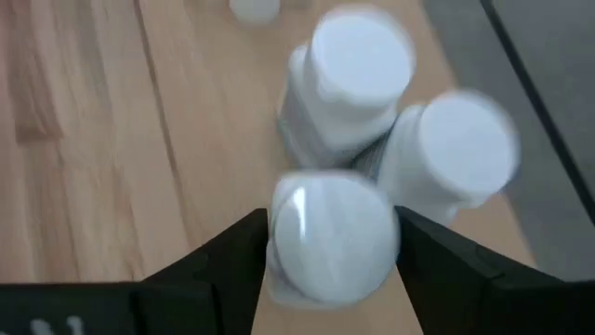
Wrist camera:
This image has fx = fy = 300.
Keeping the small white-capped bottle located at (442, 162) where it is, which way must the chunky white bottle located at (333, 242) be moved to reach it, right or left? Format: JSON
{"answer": "right"}
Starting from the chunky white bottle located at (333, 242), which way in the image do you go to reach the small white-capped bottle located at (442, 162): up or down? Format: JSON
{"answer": "up"}
